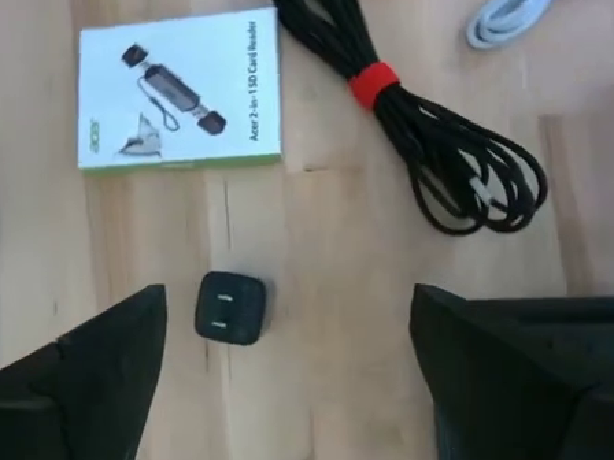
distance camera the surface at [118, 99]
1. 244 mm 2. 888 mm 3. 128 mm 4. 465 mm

1. 244 mm

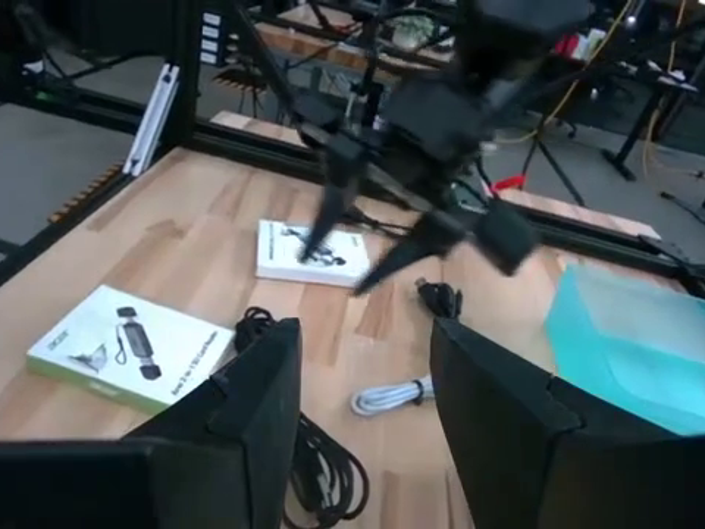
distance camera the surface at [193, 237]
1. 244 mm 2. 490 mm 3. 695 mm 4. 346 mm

2. 490 mm

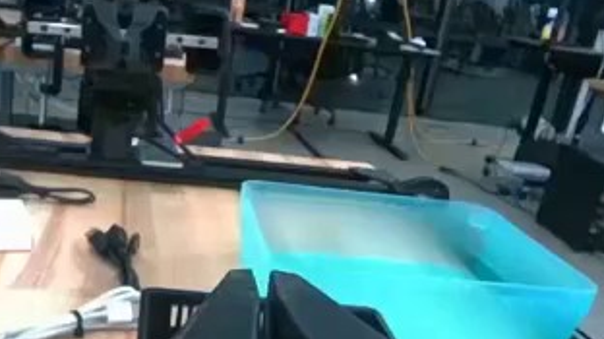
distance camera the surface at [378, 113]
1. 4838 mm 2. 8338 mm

1. 4838 mm

